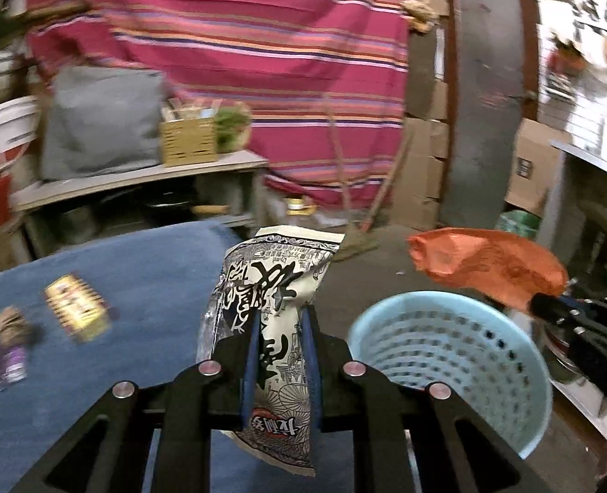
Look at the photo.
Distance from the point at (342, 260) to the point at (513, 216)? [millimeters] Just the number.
815
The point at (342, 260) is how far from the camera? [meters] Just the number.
1.353
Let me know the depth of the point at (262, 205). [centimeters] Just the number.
85.0
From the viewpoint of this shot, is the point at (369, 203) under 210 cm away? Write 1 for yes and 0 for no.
1
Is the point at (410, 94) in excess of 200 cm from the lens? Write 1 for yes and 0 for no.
0
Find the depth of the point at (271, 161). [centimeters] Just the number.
122.7
